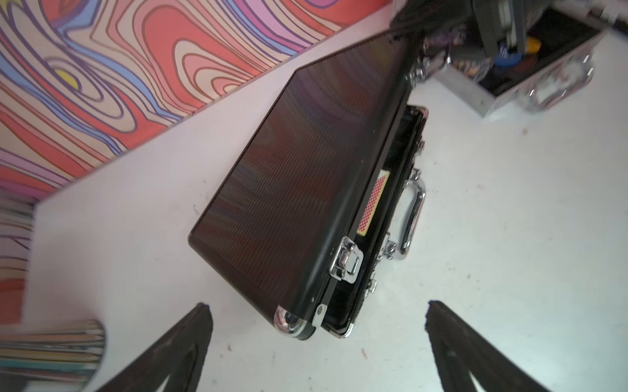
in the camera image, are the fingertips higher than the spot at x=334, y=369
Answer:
yes
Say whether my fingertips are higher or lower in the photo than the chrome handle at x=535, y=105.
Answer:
lower
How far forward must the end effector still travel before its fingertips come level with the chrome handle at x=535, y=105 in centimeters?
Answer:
approx. 28.2cm
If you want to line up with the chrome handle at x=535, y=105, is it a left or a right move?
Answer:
right
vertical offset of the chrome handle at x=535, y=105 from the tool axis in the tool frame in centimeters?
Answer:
5.0cm up
